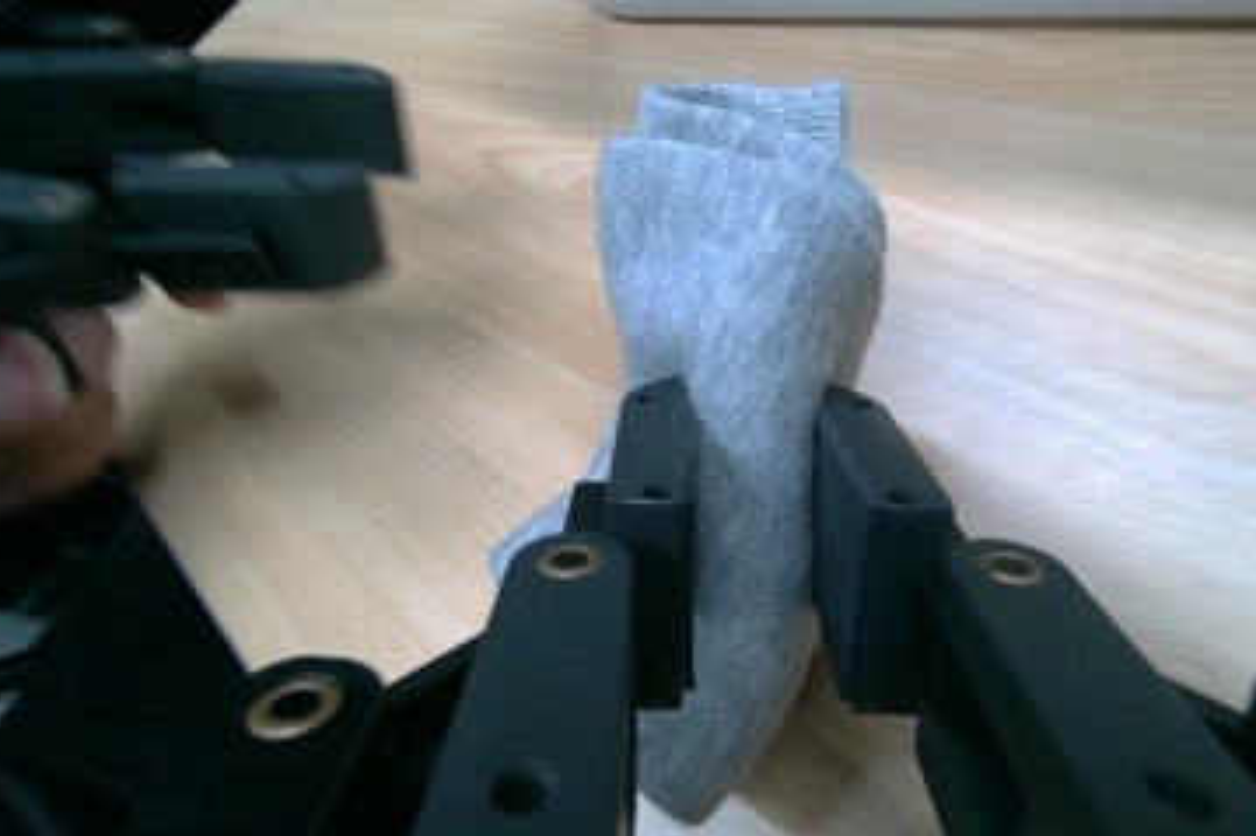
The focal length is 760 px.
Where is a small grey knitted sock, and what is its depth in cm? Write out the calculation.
Location: (739, 225)
Endpoints: (733, 86), (773, 728)
Apparent span = sqrt((773 - 733)^2 + (728 - 86)^2) = 643 px
Actual span ≈ 7.7 cm
Depth = focal length * actual span / apparent span = 760 * 7.7 / 643 = 9.1 cm
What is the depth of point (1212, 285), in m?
0.117
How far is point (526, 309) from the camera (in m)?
0.184
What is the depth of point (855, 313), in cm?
9.4
